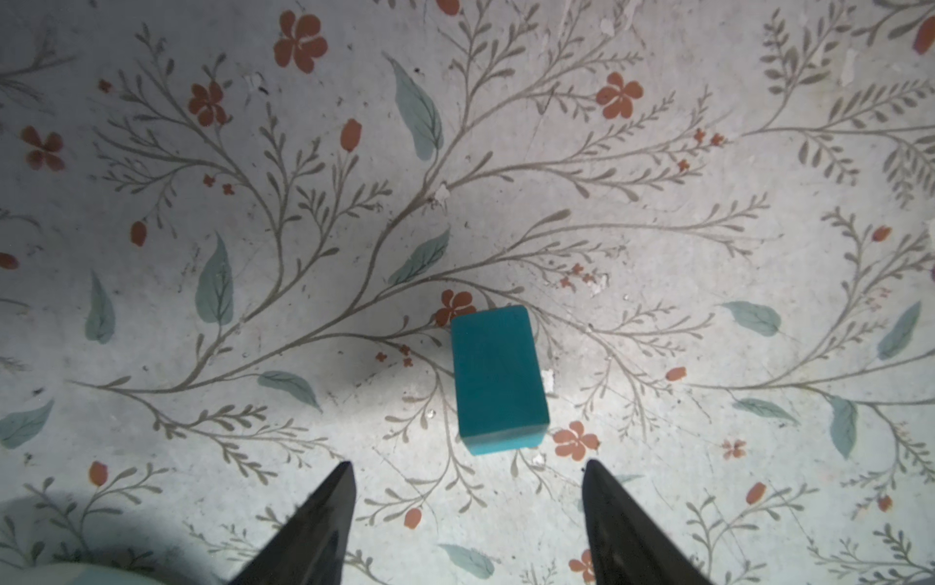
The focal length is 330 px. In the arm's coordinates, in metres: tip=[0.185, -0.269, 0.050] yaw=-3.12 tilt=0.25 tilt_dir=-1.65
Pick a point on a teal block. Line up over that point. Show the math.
Teal block: pixel (498, 374)
Going straight down, the gripper lands at: (464, 448)
Error right in the image ≈ 0.011 m
Error up in the image ≈ 0.021 m
Image right, in the arm's axes = (cos(yaw), sin(yaw)) = (cos(-3.12), sin(-3.12)) = (-1.000, -0.022)
Image up, in the arm's axes = (-sin(yaw), cos(yaw)) = (0.022, -1.000)
Move = error right × image right + error up × image up = 0.011 × (-1.000, -0.022) + 0.021 × (0.022, -1.000) = (-0.011, -0.021) m
New position = tip + move = (0.185, -0.269) + (-0.011, -0.021) = (0.174, -0.290) m
Length of the move = √((-0.011)² + (-0.021)²) = 0.024 m
Already lined up (within 0.02 m)? 0.024 ≥ 0.02, so no
